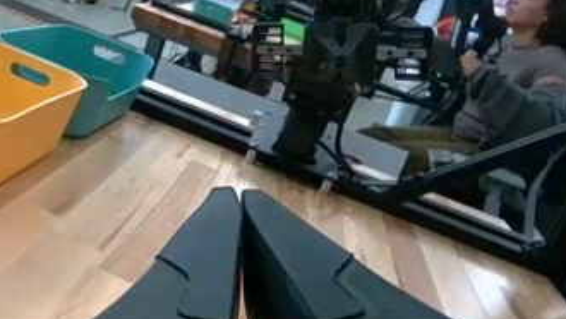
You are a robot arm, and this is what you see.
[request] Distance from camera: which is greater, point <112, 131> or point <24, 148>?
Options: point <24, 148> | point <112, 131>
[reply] point <112, 131>
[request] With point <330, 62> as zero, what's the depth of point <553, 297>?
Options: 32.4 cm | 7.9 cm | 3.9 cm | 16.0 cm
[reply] 16.0 cm
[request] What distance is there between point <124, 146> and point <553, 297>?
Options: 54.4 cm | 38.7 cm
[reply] 54.4 cm
